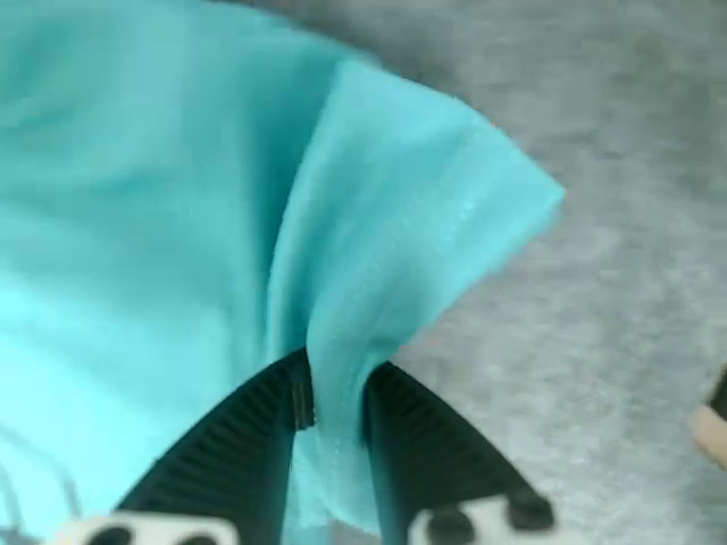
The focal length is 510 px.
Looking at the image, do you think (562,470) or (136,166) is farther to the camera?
(562,470)

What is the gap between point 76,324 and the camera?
13.8cm

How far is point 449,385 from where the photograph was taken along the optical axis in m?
0.158

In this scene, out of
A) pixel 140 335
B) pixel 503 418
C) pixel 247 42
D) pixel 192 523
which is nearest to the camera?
pixel 192 523

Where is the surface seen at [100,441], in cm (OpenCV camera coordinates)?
(-7.8, 5.0, 15.4)

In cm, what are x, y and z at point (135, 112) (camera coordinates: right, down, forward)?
(-5.2, -3.7, 11.8)

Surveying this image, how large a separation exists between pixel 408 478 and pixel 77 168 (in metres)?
0.103

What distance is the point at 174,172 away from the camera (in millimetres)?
124

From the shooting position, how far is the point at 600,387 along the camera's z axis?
0.519ft

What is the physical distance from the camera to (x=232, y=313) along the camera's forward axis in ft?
0.455

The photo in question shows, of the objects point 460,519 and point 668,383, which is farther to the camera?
point 668,383

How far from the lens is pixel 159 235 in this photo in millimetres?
130

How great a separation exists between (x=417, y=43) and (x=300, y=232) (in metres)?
0.052

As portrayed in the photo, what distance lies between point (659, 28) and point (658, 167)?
0.033 m

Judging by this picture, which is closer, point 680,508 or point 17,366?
point 17,366

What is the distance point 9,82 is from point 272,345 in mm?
87

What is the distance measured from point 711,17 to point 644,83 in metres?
0.020

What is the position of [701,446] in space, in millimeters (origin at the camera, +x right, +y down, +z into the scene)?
(111, 57, 168)

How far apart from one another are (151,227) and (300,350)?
0.048m

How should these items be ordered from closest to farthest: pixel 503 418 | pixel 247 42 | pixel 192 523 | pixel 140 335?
pixel 192 523, pixel 247 42, pixel 140 335, pixel 503 418

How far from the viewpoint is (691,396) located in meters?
0.159

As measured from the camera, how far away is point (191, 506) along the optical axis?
0.266 ft

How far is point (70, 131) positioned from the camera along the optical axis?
11.9 centimetres
